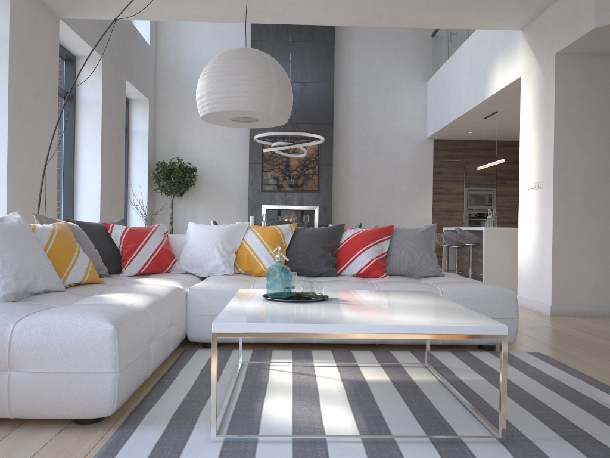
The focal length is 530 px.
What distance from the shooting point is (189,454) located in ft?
5.96

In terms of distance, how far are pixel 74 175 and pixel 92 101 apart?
1.00 metres

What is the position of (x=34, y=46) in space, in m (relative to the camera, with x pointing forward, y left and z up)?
(5.11, 2.61, 1.77)

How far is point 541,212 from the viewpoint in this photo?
528cm

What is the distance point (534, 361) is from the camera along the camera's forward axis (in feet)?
10.5

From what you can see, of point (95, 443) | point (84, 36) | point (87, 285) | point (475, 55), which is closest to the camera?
point (95, 443)

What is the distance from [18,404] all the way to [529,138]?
5.20 m

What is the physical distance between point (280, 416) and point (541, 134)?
170 inches

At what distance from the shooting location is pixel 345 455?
1.83 m

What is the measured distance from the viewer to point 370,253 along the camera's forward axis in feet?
13.2

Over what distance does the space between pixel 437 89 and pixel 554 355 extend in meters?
6.55

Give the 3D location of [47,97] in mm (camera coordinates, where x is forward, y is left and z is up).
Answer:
(5402, 2629, 1343)

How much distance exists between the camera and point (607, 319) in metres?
4.89

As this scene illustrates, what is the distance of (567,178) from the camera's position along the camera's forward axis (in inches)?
199

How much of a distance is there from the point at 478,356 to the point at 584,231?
8.16 ft

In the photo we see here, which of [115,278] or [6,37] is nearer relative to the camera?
[115,278]

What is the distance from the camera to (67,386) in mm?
2013

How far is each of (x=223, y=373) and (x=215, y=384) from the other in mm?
942

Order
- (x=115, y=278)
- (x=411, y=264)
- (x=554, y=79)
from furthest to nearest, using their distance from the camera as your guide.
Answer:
1. (x=554, y=79)
2. (x=411, y=264)
3. (x=115, y=278)

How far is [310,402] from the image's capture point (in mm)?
2379

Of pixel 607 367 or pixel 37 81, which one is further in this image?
pixel 37 81

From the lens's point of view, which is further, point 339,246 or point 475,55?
point 475,55

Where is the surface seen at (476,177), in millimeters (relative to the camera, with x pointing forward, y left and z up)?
(9868, -3210, 963)
